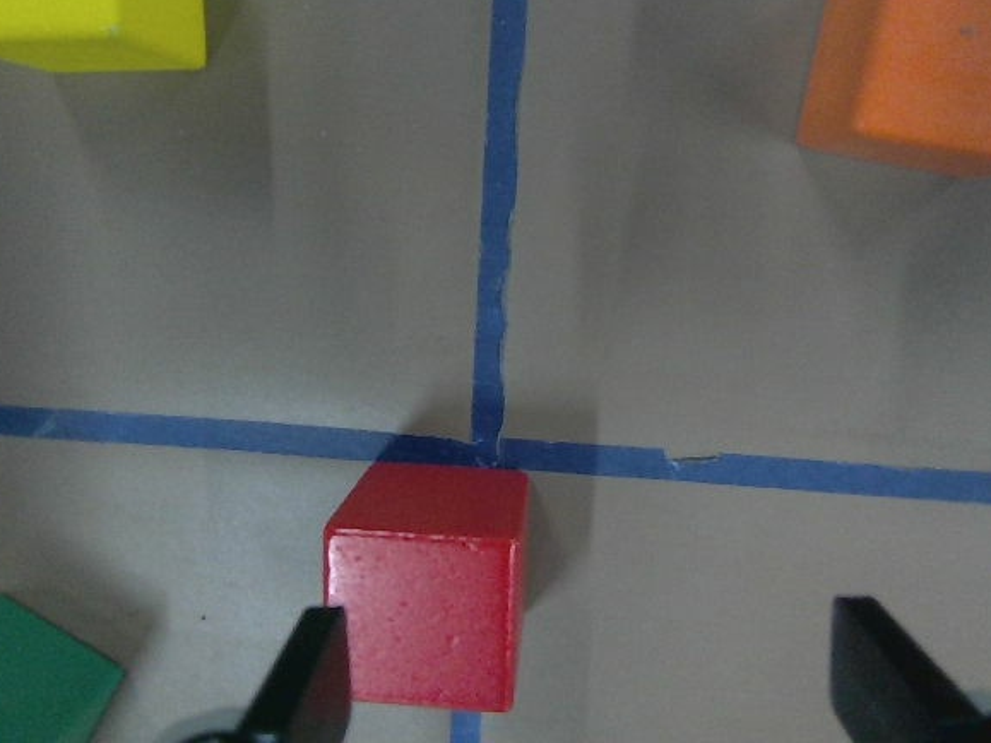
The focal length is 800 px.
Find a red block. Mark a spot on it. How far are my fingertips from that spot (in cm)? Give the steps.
Where the fingertips would meet: at (584, 618), depth ≈ 16.0 cm
Red block: at (425, 541), depth ≈ 19.8 cm
Forward = object depth - fingertip depth = 19.8 - 16.0 = 3.8 cm
Right of the fingertips ≈ -3.7 cm
Down from the fingertips ≈ -0.6 cm
Straight-line distance = √(forward² + right² + down²) = √(3.8² + (-3.7)² + (-0.6)²) = 5.3 cm
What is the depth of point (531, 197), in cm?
23.0
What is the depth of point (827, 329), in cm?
23.2
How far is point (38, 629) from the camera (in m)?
0.255
